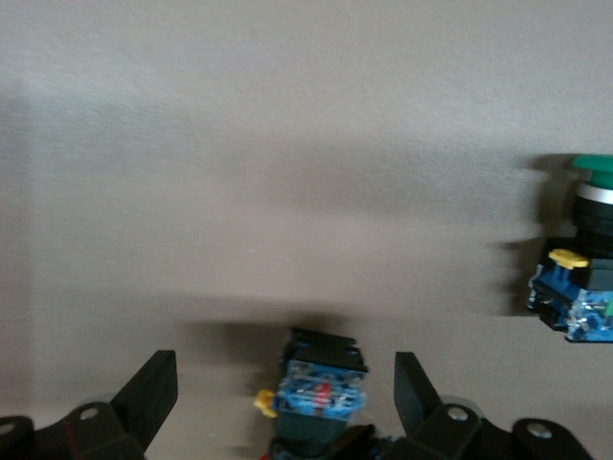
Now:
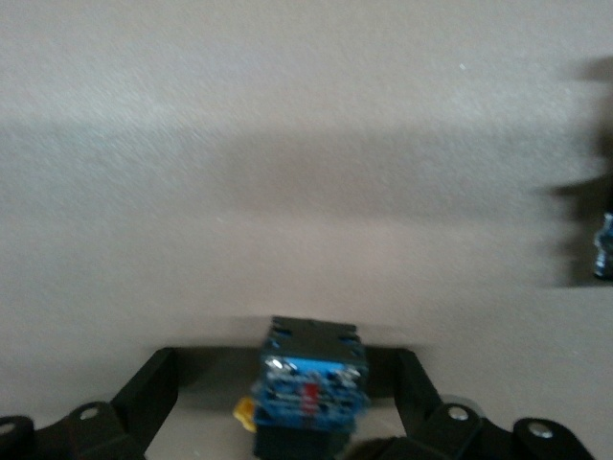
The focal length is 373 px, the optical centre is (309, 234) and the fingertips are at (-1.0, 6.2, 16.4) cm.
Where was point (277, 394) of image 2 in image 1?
[298, 390]
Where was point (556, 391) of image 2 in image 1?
[495, 392]
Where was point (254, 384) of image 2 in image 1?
[280, 381]
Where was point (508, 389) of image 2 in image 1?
[459, 390]
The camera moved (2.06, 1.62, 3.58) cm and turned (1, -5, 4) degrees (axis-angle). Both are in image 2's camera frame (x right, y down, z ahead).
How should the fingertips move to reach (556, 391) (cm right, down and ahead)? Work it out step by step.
Match in image 1: (495, 392)
Lens distortion: small
Without the rotation = (495, 392) rotated by (-1, 5, -4) degrees = (551, 393)
Parallax in x = 551 − 556 = -5 px, too small to triangulate
Estimated depth ≈ 14.5 cm
Right of the camera ≈ 9.8 cm
Down from the camera ≈ 6.2 cm
From the fingertips = (right, down, depth) − fingertips = (9.8, 6.2, 14.5) − (-1.0, 6.2, 16.4) = (10.8, 0.0, -1.9) cm
Between the fingers? no
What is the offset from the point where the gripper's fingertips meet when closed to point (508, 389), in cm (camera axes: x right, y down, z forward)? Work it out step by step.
Match in image 1: (459, 390)
Lens distortion: small
Without the rotation = (459, 390) rotated by (-1, 5, -4) degrees = (511, 392)
Parallax in x = 511 − 508 = 3 px, too small to triangulate
Estimated depth ≈ 14.5 cm
Right of the camera = (x − centre x) × depth ÷ focal length = (508 − 309) × 14.5 ÷ 373 = 7.7 cm
Down from the camera = (y − centre y) × depth ÷ focal length = (389 − 234) × 14.5 ÷ 373 = 6.0 cm
From the fingertips = (right, down, depth) − fingertips = (7.7, 6.0, 14.5) − (-1.0, 6.2, 16.4) = (8.7, -0.2, -1.9) cm
Between the fingers? no
